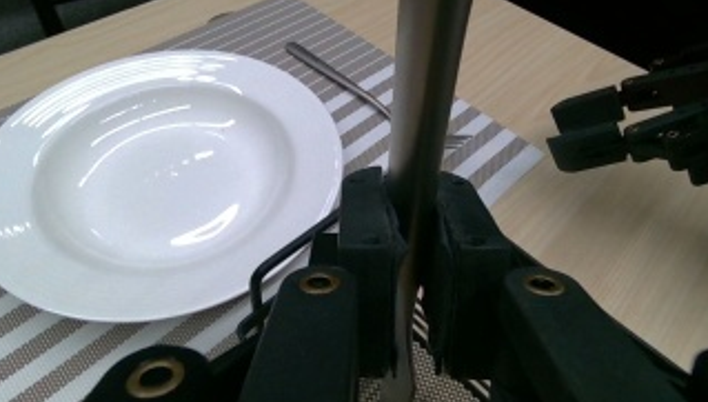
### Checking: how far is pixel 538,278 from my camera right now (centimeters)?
Estimated at 7.3 cm.

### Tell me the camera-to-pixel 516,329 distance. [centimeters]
Approximately 6.8 cm.

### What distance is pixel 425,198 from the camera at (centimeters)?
It's 8.9 cm away.

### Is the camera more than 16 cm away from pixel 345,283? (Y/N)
N

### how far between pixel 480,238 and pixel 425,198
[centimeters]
Around 1.4 cm.

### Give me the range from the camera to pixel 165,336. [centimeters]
Its depth is about 25.7 cm.

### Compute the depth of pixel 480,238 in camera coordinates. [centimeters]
It's roughly 8.0 cm from the lens.

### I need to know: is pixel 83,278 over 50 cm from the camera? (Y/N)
N

